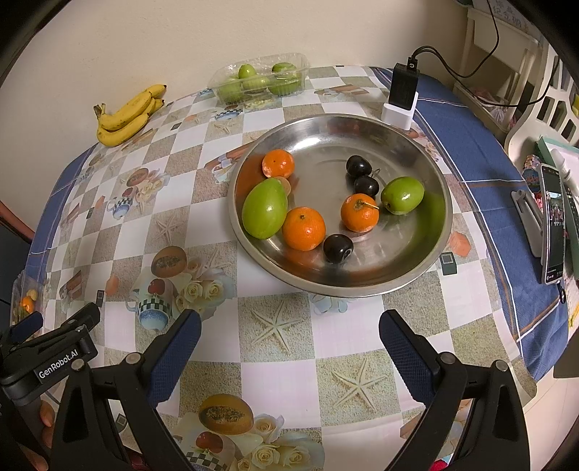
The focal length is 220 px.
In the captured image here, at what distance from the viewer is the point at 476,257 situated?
0.184 m

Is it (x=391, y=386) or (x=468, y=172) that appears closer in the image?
(x=391, y=386)

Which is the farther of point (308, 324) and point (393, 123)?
point (393, 123)

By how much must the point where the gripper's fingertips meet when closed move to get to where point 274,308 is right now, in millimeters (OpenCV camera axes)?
(-14, 17, 68)

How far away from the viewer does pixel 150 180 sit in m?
0.298

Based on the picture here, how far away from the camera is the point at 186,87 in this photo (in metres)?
0.409

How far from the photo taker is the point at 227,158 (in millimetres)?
285

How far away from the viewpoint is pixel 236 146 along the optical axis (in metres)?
0.294

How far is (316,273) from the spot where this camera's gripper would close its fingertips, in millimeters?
76

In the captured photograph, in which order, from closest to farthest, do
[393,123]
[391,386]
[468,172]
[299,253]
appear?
[391,386] < [299,253] < [468,172] < [393,123]

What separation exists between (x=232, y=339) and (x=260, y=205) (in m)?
0.124

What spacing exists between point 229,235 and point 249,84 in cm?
28.6

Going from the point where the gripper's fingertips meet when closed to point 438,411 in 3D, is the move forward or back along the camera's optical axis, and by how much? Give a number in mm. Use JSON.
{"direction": "back", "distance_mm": 90}

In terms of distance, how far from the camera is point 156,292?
0.711ft

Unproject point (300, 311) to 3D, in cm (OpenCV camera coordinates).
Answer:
(1.0, 5.5, 19.3)

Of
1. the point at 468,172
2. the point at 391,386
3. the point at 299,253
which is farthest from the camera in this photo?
the point at 468,172

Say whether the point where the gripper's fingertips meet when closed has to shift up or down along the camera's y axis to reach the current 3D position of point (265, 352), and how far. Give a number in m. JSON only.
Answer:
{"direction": "down", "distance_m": 0.055}

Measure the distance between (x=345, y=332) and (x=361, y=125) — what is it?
0.818 ft

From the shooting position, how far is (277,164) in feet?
0.766

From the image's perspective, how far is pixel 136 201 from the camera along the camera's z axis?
0.285 metres

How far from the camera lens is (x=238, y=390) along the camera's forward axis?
0.166 m

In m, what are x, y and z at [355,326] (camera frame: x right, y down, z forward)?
(0.059, 0.068, 0.181)

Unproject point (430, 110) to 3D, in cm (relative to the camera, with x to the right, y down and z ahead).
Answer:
(26.8, -26.2, 29.6)

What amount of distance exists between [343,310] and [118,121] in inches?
23.76

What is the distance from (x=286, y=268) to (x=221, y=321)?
0.082 metres

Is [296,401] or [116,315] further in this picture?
[116,315]

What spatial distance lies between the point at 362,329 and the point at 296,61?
0.501m
